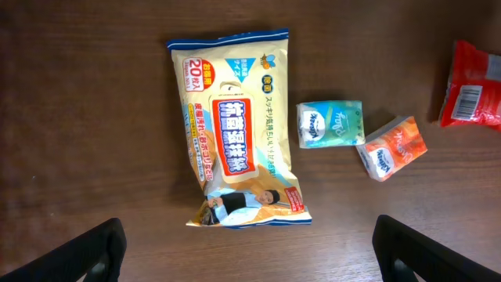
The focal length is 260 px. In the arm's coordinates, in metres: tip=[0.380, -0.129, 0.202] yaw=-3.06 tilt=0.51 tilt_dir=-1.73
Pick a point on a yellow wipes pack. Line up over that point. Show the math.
Yellow wipes pack: pixel (238, 124)
Going straight down, the gripper lands at: (228, 179)
Error right in the picture ≈ 0.011 m
Error up in the picture ≈ 0.057 m
Picture right, in the arm's axes = (cos(yaw), sin(yaw)) = (cos(-3.06), sin(-3.06)) = (-0.997, -0.082)
Picture up, in the arm's axes = (-sin(yaw), cos(yaw)) = (0.082, -0.997)
Move = error right × picture right + error up × picture up = 0.011 × (-0.997, -0.082) + 0.057 × (0.082, -0.997) = (-0.006, -0.058) m
Goal = tip + move = (0.380, -0.129) + (-0.006, -0.058) = (0.374, -0.187) m
Length of the move = √((-0.006)² + (-0.058)²) = 0.058 m
Lined up already (within 0.02 m)? 0.058 ≥ 0.02, so no
